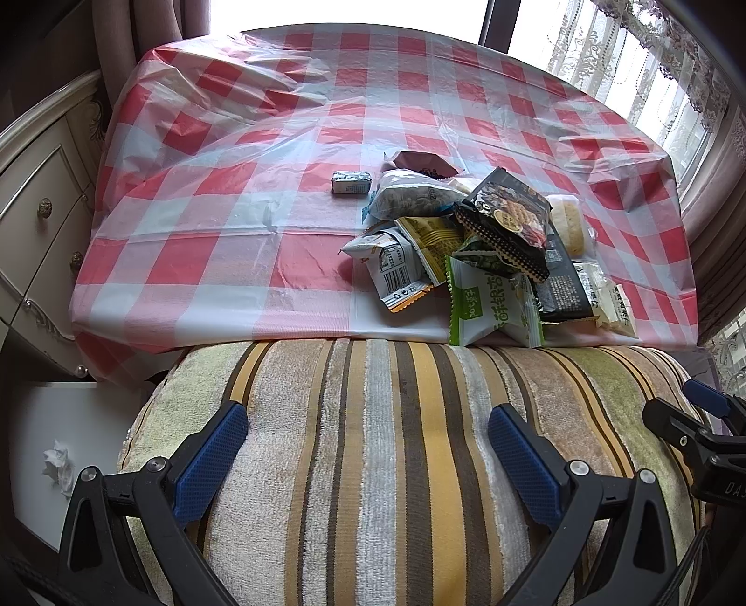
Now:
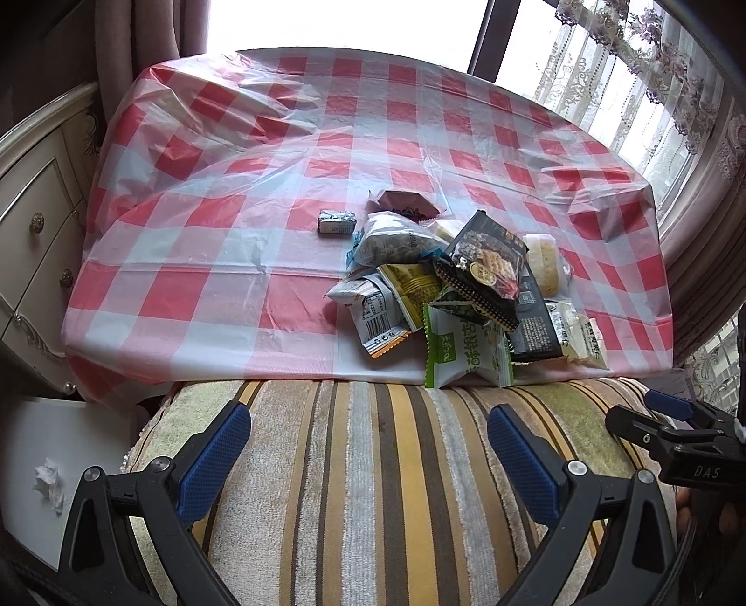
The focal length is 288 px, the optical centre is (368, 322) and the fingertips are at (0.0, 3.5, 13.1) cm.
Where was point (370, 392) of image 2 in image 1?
[389, 350]
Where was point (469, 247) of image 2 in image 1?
[492, 196]
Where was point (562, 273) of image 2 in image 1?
[587, 235]
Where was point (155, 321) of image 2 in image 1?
[162, 287]
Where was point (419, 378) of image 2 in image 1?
[443, 335]
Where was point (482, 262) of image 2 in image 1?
[507, 211]
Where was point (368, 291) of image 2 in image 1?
[386, 243]
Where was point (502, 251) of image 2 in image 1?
[526, 204]
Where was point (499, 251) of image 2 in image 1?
[523, 203]
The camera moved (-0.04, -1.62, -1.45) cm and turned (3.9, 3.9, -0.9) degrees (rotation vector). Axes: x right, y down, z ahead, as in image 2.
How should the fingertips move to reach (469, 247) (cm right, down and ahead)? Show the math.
Match in image 1: (492, 196)
Lens distortion: too large to triangulate
Depth by eye ≈ 17.9 cm
Right of the camera ≈ 6.8 cm
Down from the camera ≈ -5.0 cm
From the fingertips = (right, down, depth) − fingertips = (6.8, -5.0, 17.9) − (0.0, 3.5, 13.1) = (6.8, -8.5, 4.8) cm
Between the fingers? no
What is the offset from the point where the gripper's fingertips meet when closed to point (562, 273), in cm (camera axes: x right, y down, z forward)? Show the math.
Match in image 1: (587, 235)
Lens distortion: too large to triangulate
Depth by eye ≈ 23.9 cm
Right of the camera ≈ 19.5 cm
Down from the camera ≈ -4.9 cm
From the fingertips = (right, down, depth) − fingertips = (19.5, -4.9, 23.9) − (0.0, 3.5, 13.1) = (19.5, -8.4, 10.8) cm
Between the fingers? no
